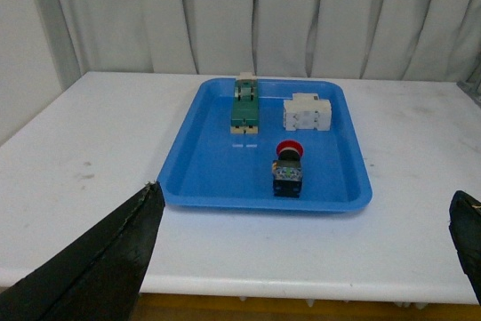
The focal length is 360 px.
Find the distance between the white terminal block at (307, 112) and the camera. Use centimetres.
approx. 58 centimetres

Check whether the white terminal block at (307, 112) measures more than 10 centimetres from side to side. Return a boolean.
false

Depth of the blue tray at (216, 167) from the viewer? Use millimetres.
approx. 508 millimetres

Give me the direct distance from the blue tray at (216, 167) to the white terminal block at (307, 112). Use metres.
approx. 0.17 metres

